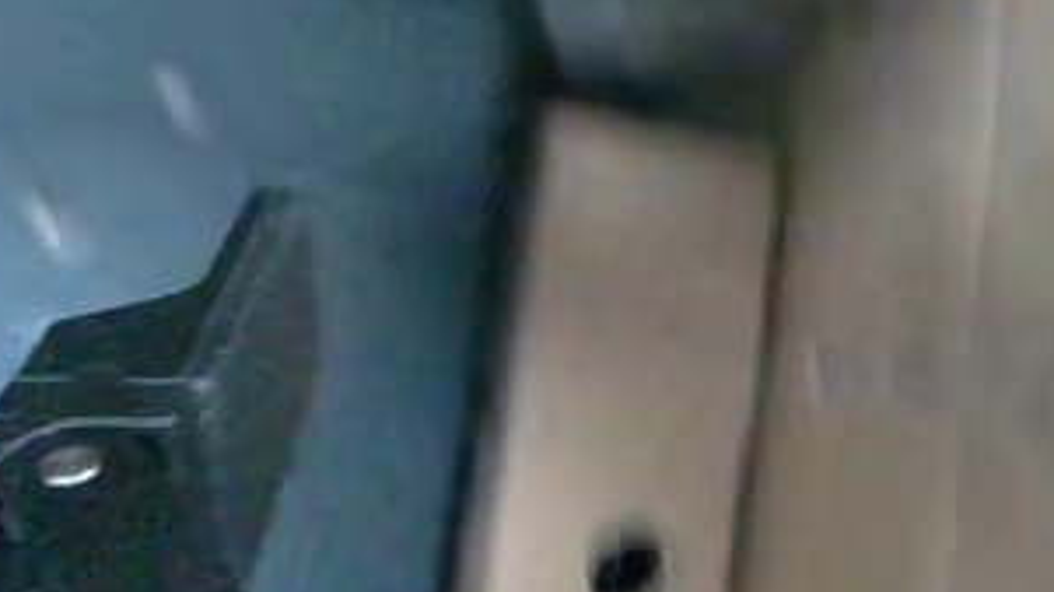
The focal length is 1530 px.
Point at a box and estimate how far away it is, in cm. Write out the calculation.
Location: (740, 331)
Edges: (476, 491), (729, 526)
Size in pixels = √((729 - 476)² + (526 - 491)²) = 255 px
Actual size ≈ 5.7 cm
Depth = focal length × actual size / size in pixels = 1530 × 5.7 / 255 = 34.2 cm
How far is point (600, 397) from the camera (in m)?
0.34
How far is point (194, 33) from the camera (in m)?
0.32
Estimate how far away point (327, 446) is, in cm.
33.3
